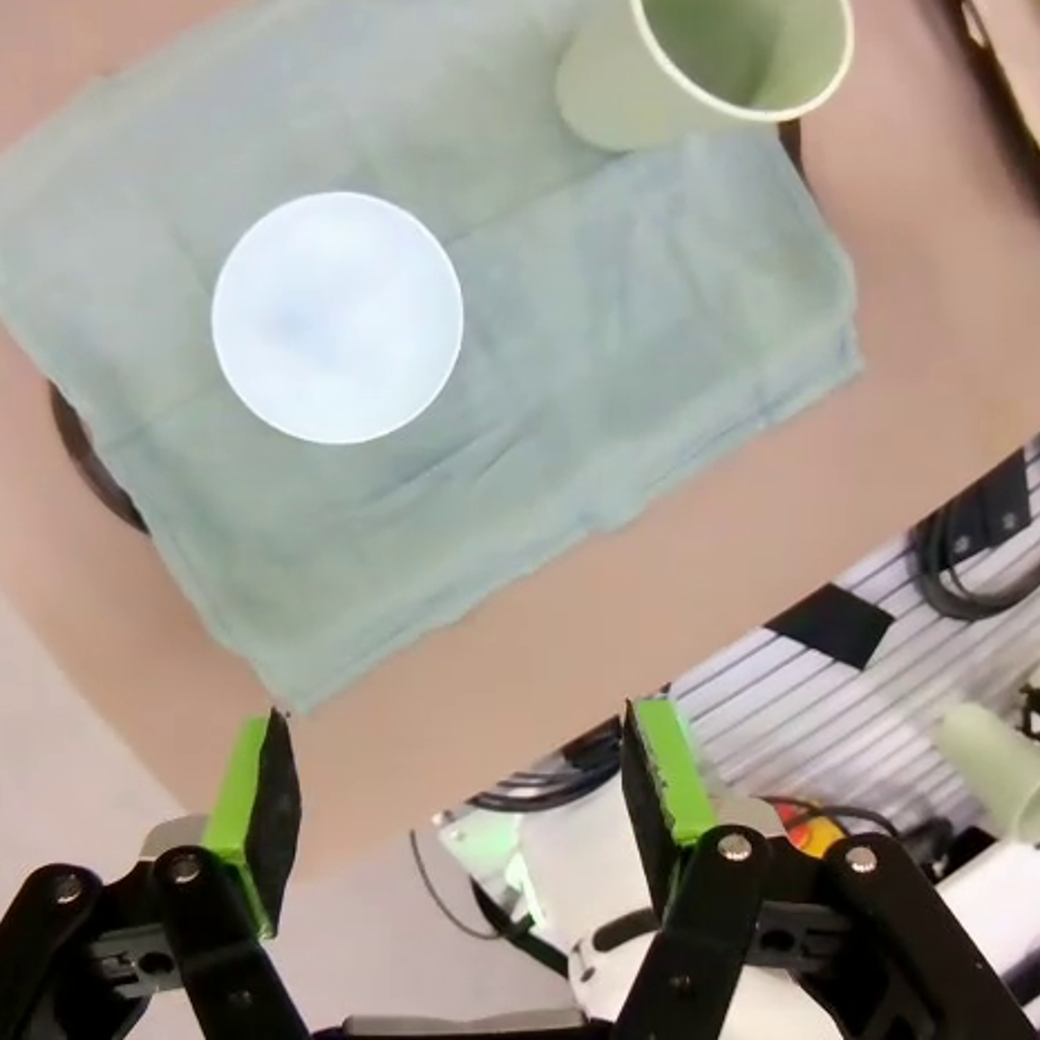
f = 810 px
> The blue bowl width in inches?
4.5
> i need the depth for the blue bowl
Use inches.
14.0
